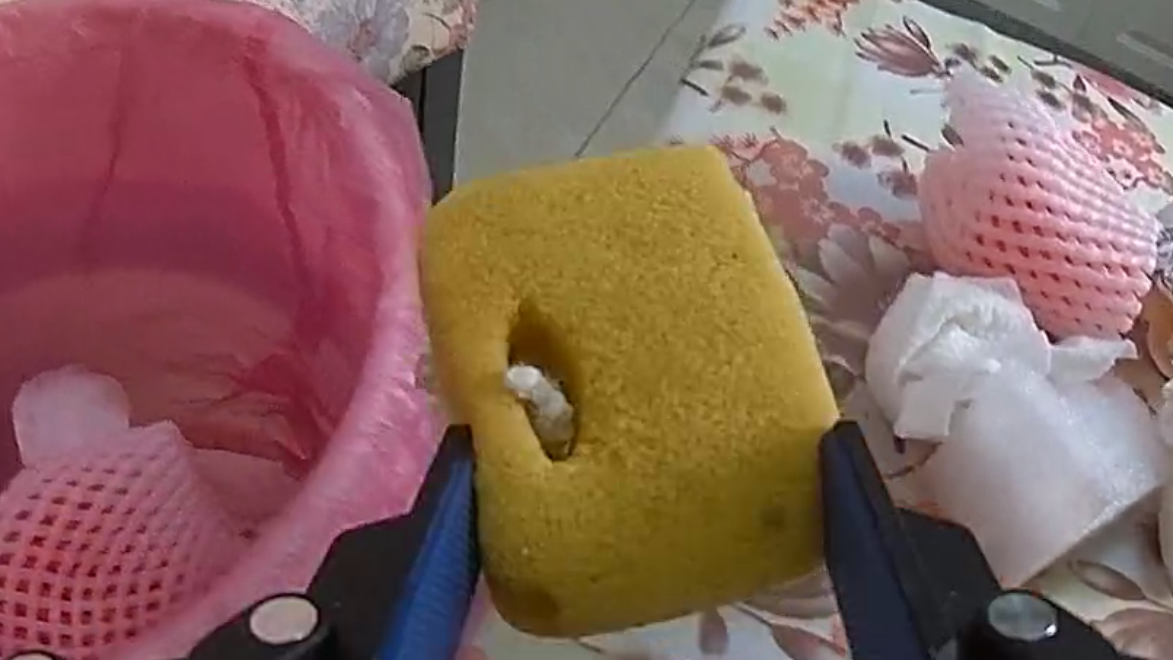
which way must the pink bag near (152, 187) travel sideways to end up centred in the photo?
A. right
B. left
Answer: A
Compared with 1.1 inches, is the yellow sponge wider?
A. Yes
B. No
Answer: A
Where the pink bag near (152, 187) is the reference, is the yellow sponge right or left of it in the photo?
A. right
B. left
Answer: A
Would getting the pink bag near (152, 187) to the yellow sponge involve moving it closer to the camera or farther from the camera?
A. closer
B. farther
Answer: A
